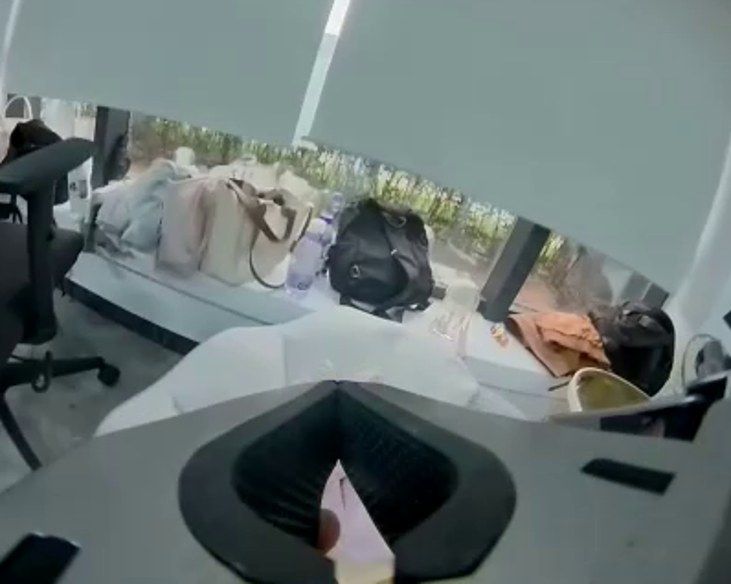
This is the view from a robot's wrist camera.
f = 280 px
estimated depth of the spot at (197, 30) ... 50.9 cm
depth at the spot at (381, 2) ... 51.2 cm
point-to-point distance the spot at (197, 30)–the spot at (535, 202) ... 117.0 cm
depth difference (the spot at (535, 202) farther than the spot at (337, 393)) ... 67.1 cm
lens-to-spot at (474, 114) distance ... 66.1 cm
